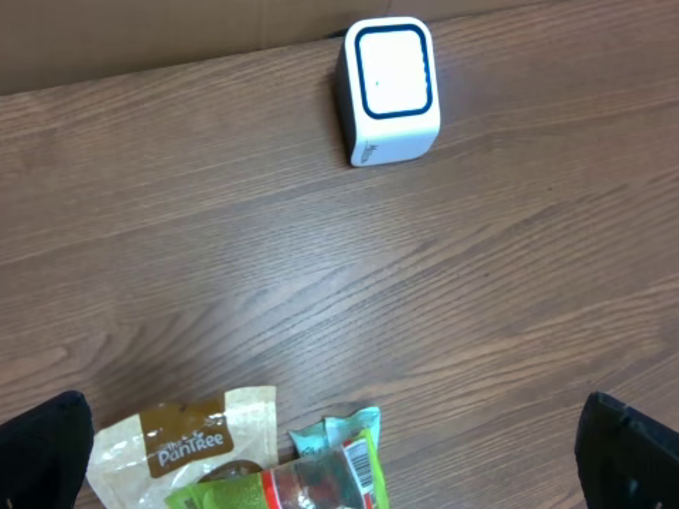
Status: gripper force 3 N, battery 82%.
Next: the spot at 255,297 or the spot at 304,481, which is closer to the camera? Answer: The spot at 304,481
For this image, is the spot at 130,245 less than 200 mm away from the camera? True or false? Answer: False
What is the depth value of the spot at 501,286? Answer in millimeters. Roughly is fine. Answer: Roughly 503 mm
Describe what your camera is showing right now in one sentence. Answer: A wooden surface with a small white box-shaped device near the top and a few snack-style packets at the bottom, between two black gripper fingers.
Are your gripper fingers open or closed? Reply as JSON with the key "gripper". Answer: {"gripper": "open"}
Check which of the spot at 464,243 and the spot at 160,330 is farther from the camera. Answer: The spot at 464,243
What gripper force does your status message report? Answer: The reported gripper force is 3 N.
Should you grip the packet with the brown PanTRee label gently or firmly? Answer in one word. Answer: Gently
